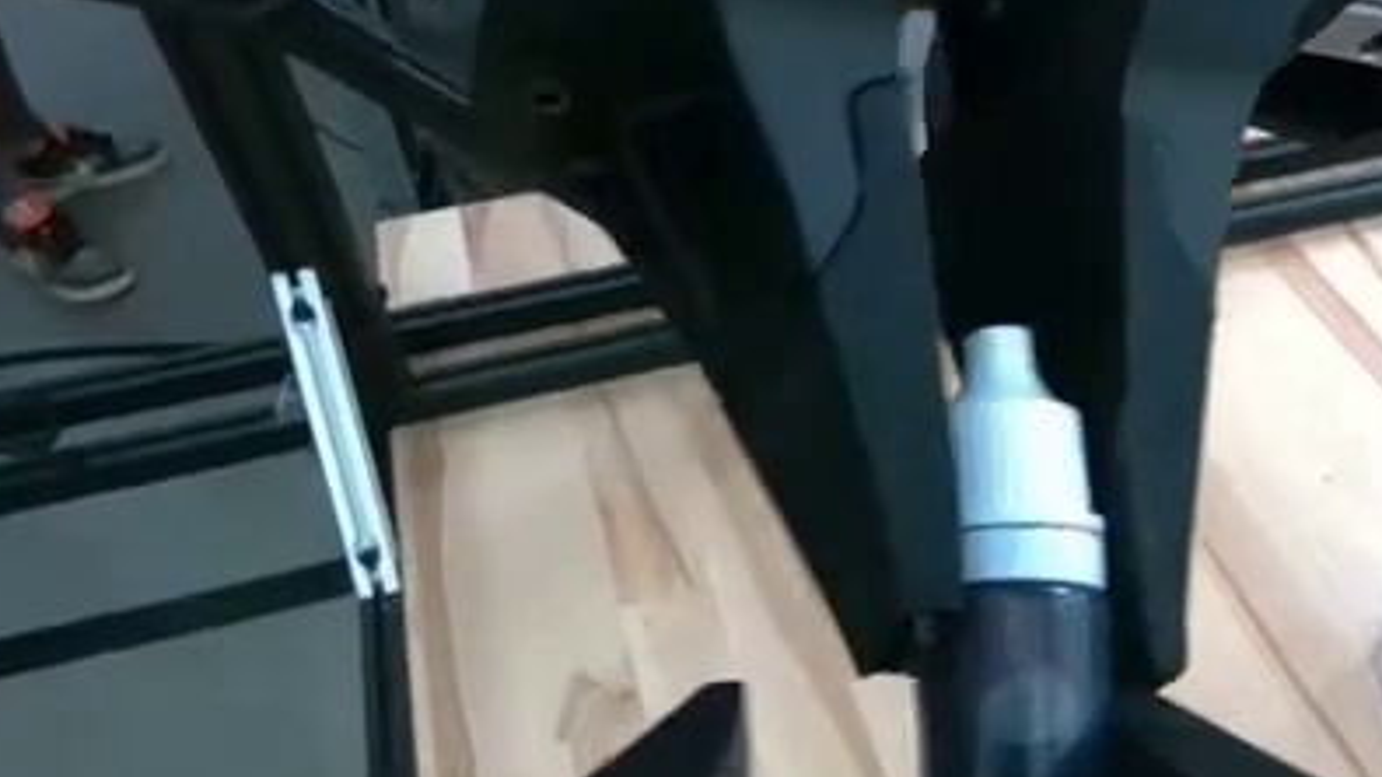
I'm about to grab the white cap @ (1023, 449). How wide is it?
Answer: 1.2 cm.
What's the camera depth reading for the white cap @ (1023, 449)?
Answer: 9.8 cm.
